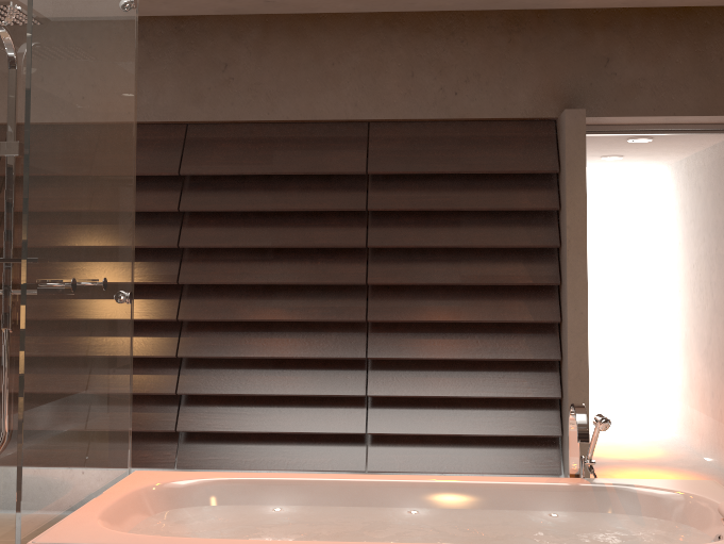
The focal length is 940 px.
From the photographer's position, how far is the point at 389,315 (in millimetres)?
4829

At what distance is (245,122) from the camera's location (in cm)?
503

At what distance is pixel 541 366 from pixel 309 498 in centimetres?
197

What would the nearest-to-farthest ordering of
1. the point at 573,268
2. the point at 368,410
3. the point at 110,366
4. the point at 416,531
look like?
1. the point at 416,531
2. the point at 110,366
3. the point at 573,268
4. the point at 368,410

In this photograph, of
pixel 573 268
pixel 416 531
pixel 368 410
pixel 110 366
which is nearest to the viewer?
pixel 416 531

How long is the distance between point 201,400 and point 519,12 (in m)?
2.62

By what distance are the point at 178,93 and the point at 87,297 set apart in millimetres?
2303

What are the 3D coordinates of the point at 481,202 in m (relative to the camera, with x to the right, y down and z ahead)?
(0.61, -0.35, 4.80)

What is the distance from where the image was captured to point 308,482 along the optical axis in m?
3.25

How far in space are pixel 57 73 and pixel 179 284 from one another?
7.96ft

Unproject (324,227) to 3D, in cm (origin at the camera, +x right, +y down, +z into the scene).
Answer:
(-19, -23, 490)

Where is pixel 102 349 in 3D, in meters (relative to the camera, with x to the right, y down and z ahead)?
(-0.84, 0.25, 3.07)

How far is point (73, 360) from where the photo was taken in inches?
111

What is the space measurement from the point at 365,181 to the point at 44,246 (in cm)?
252

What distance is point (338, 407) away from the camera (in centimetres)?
490

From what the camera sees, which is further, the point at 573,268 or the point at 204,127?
the point at 204,127

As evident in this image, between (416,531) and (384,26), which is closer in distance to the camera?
(416,531)

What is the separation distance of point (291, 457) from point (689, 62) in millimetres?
2872

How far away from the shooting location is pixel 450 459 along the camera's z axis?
15.8 feet

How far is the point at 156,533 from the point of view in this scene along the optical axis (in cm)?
288

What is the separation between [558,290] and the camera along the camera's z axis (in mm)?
4886

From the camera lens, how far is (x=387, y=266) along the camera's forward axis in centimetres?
487

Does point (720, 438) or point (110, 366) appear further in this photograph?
point (720, 438)
